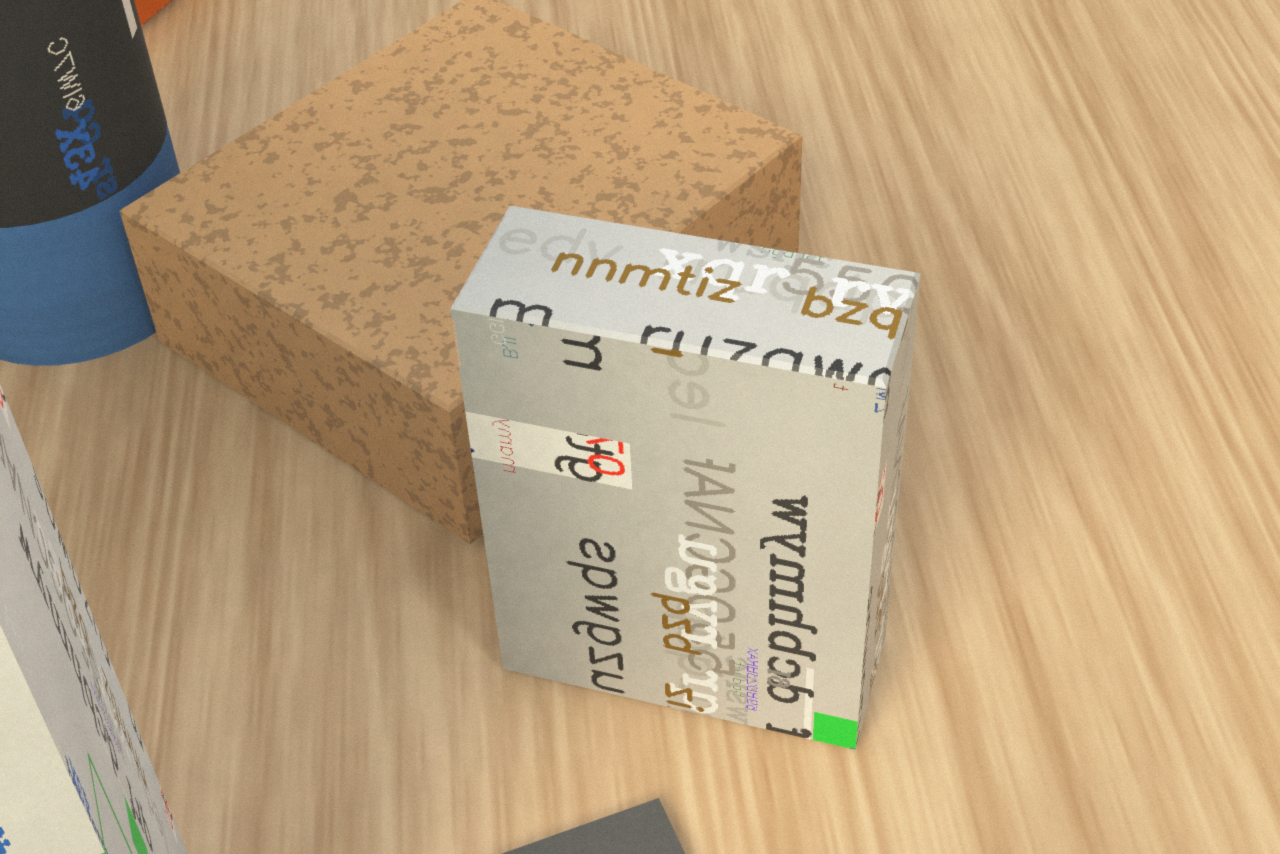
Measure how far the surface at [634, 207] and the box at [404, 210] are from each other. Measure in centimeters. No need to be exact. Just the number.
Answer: 5
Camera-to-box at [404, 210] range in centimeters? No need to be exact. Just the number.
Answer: 38
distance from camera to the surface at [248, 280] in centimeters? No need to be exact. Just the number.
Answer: 36
